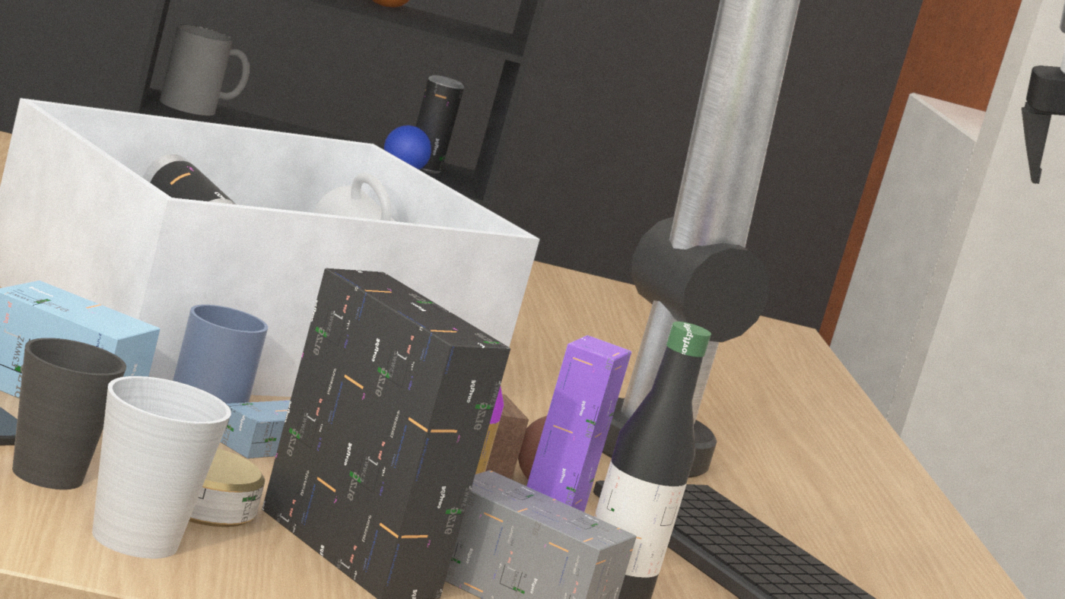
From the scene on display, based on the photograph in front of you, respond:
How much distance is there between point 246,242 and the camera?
2058mm

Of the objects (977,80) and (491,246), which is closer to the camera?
(491,246)

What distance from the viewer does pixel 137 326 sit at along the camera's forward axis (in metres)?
1.945

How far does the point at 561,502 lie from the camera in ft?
5.975

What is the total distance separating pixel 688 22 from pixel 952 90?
90.3 cm

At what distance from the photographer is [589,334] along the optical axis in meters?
2.661

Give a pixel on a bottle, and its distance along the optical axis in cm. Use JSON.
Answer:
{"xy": [655, 460], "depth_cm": 178.8}

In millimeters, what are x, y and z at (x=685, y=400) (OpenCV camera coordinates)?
(114, 76, 1794)

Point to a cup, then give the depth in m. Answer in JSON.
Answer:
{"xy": [61, 410], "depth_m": 1.746}

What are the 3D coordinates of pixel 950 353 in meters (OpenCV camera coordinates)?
(0.590, 0.077, 3.378)

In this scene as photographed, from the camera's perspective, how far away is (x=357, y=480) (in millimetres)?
1758

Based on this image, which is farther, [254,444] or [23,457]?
[254,444]

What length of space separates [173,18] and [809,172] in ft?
4.280

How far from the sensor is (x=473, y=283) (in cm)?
222.0

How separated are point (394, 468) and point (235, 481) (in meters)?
0.138

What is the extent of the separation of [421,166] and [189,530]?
65.30 inches

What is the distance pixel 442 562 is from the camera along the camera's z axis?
1757mm

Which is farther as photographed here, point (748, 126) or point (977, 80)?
point (977, 80)

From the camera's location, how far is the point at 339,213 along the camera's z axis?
235.8 centimetres
